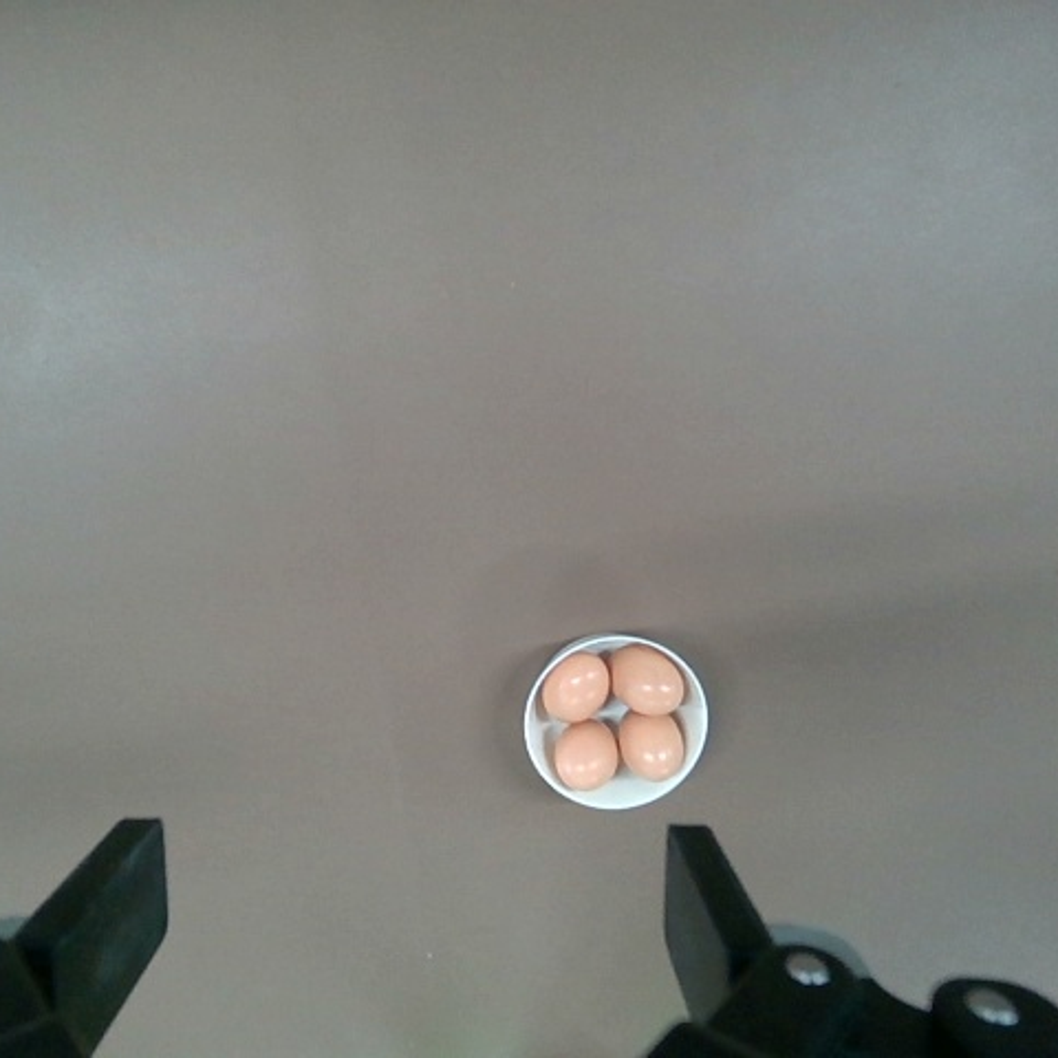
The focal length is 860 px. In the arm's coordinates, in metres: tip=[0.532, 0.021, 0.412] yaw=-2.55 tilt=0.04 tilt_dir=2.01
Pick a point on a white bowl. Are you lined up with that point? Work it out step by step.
White bowl: at (629, 792)
Going straight down, the gripper lands at: (460, 528)
Gap right in the picture ~ 0.109 m
Gap up in the picture ~ -0.172 m
Picture right, in the arm's axes = (cos(yaw), sin(yaw)) = (cos(-2.55), sin(-2.55)) = (-0.830, -0.558)
Picture up, in the arm's axes = (-sin(yaw), cos(yaw)) = (0.558, -0.830)
Move = gap right * picture right + gap up * picture up = 0.109 * (-0.830, -0.558) + (-0.172) * (0.558, -0.830) = (-0.186, 0.082) m
New position = tip + move = (0.532, 0.021) + (-0.186, 0.082) = (0.346, 0.103) m
Distance to move = sqrt((-0.186)**2 + 0.082**2) = 0.203 m
Lined up (within 0.02 m)? 0.203 >= 0.02, so no
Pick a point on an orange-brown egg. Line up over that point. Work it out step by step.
Orange-brown egg: at (653, 743)
Going straight down, the gripper lands at: (460, 528)
Gap right in the picture ~ 0.122 m
Gap up in the picture ~ -0.132 m
Picture right, in the arm's axes = (cos(yaw), sin(yaw)) = (cos(-2.55), sin(-2.55)) = (-0.830, -0.558)
Picture up, in the arm's axes = (-sin(yaw), cos(yaw)) = (0.558, -0.830)
Move = gap right * picture right + gap up * picture up = 0.122 * (-0.830, -0.558) + (-0.132) * (0.558, -0.830) = (-0.175, 0.041) m
New position = tip + move = (0.532, 0.021) + (-0.175, 0.041) = (0.357, 0.062) m
Distance to move = sqrt((-0.175)**2 + 0.041**2) = 0.180 m
Lined up to begin with (within 0.02 m)? 0.180 >= 0.02, so no
